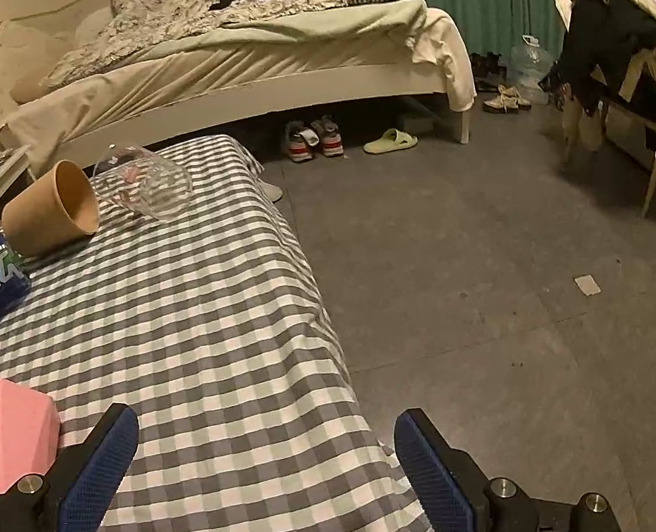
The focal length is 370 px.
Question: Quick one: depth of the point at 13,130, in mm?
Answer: 1034 mm.

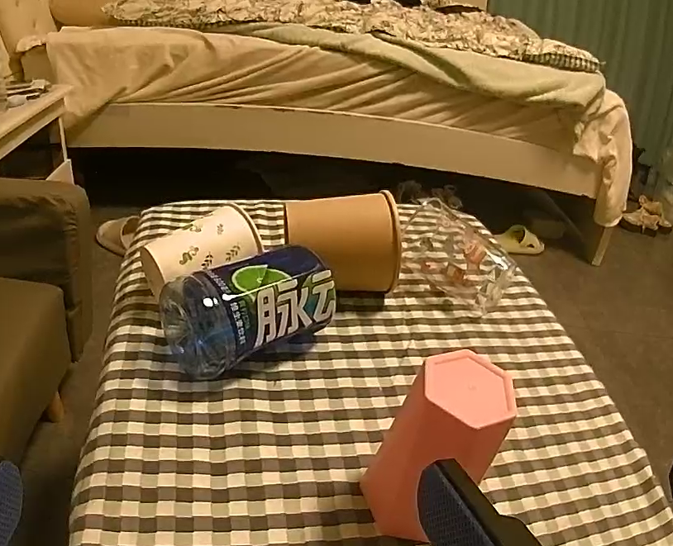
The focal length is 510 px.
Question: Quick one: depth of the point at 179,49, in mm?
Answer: 1304 mm.

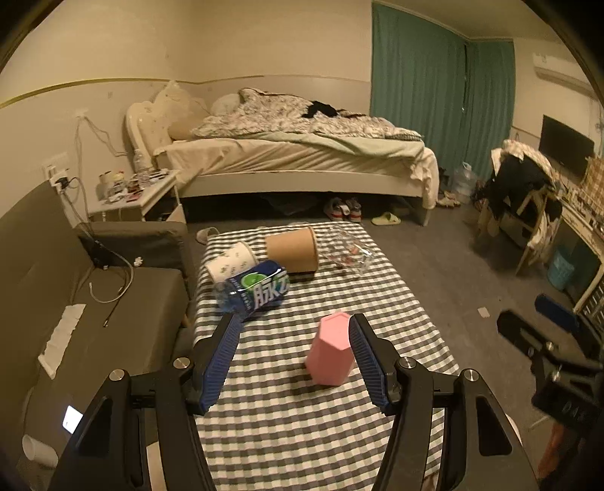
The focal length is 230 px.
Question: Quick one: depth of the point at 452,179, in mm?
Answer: 2310 mm.

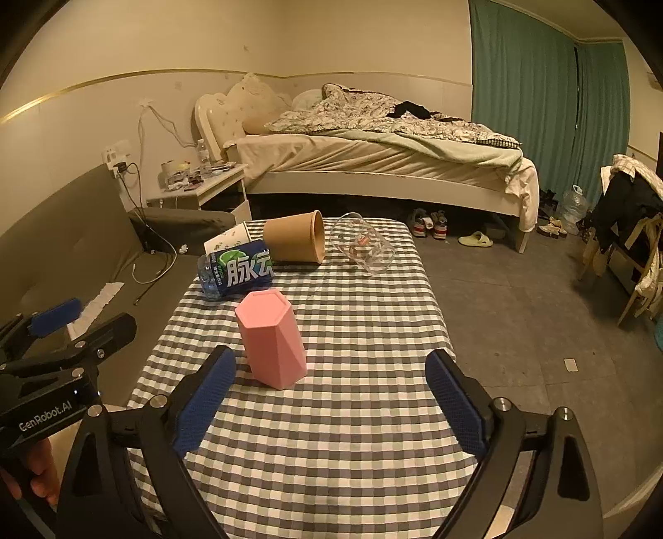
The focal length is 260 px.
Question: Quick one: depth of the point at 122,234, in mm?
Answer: 801 mm.

